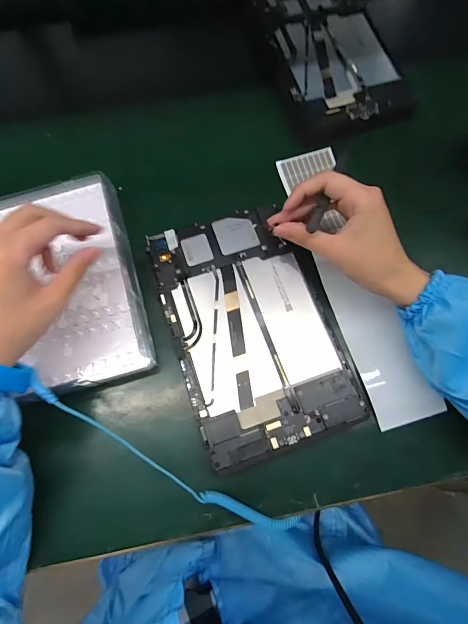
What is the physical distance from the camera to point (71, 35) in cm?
52.1

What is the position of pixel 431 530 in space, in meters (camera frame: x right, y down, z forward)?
(0.525, 0.583, 0.903)

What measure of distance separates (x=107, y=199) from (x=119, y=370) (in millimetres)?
180

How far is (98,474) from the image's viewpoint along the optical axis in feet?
1.098

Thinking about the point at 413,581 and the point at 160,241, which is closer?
the point at 413,581

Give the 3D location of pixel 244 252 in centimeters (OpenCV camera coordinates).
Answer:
(1.1, -6.2, 35.4)

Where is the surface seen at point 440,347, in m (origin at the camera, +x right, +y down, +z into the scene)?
(0.174, 0.030, 0.285)

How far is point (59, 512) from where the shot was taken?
0.318m

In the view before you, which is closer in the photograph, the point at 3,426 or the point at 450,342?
the point at 3,426

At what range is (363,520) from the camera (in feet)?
1.427

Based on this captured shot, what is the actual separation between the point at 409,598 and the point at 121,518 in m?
0.245

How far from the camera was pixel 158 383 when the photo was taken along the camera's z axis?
0.337 m

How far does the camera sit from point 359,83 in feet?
1.413

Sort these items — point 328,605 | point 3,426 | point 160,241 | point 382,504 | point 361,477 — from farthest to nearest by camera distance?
point 382,504 → point 160,241 → point 361,477 → point 328,605 → point 3,426

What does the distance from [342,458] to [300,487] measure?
0.047m

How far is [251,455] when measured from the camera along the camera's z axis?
296 mm

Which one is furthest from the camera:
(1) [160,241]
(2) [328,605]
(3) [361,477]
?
(1) [160,241]

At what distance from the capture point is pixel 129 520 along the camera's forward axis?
0.315 m

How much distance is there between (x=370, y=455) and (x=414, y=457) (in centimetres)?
4.3

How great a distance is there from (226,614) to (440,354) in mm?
290

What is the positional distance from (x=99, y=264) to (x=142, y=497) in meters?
0.230

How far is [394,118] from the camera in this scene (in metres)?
0.431

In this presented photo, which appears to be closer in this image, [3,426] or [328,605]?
[3,426]
